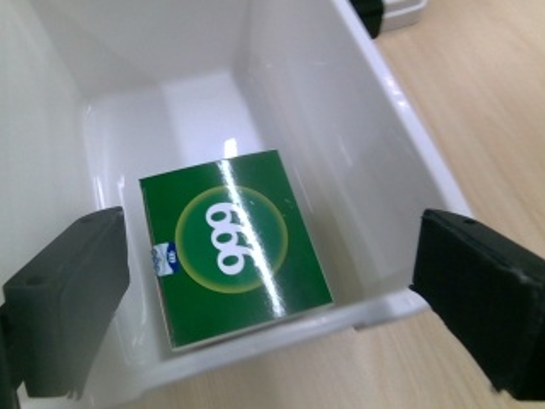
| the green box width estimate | 73mm |
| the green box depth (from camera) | 170mm |
